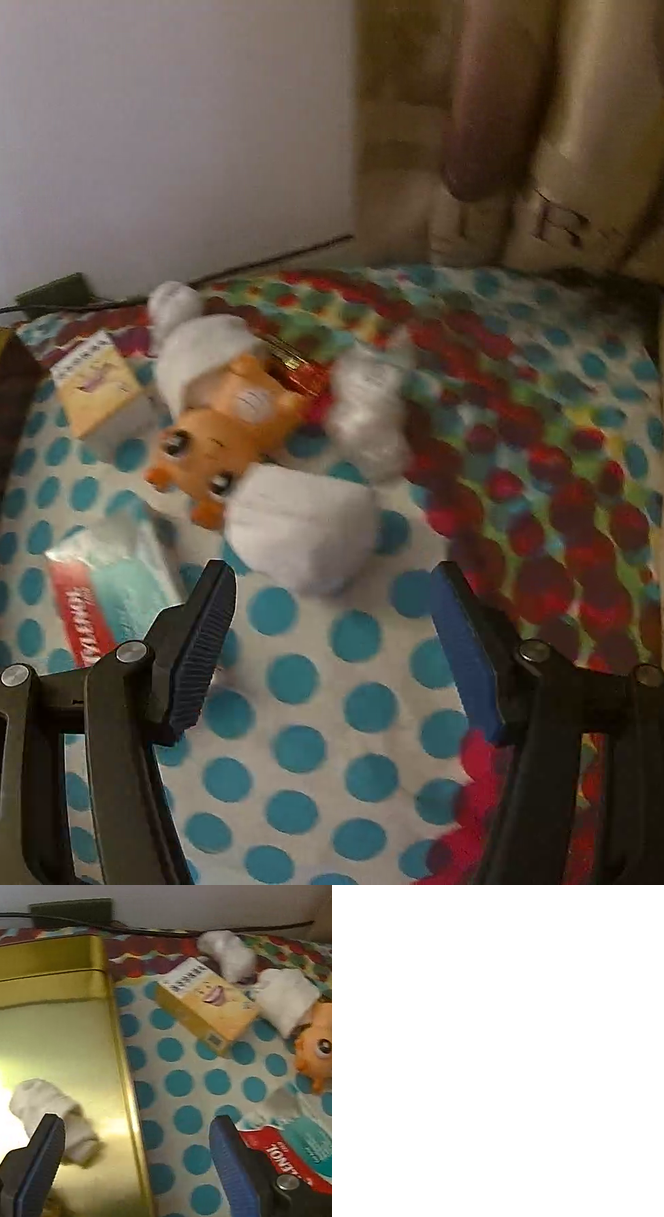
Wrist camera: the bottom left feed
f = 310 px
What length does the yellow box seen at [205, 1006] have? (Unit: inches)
3.6 inches
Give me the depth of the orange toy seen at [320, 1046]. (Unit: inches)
9.5 inches
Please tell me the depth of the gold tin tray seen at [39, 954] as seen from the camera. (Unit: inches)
11.5 inches
